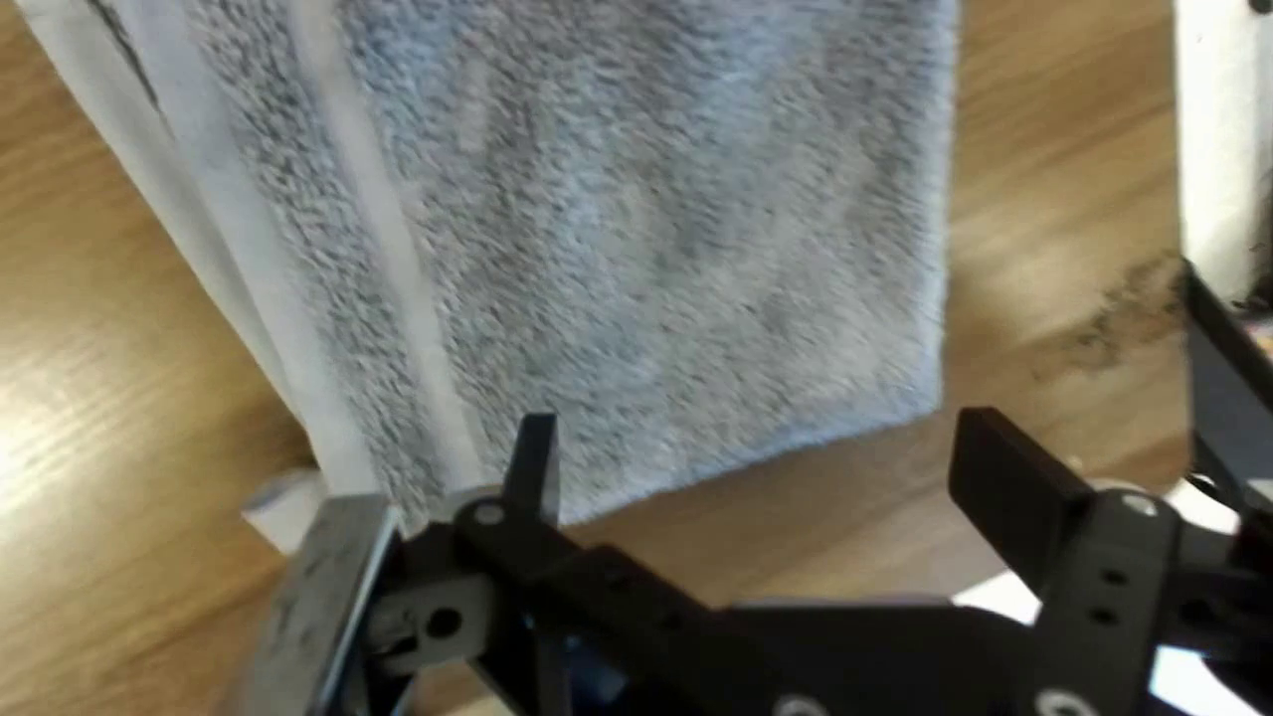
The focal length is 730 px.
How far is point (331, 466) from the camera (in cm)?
19.8
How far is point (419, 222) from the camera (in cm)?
17.3
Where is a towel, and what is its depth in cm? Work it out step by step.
Pixel: (577, 207)
Edges: (235, 266), (944, 266)
Size in the image = 944 - 235 = 709 px
True size ≈ 18.3 cm
Distance = focal length · true size / size in the image = 730 · 18.3 / 709 = 18.8 cm
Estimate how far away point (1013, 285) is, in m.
0.217
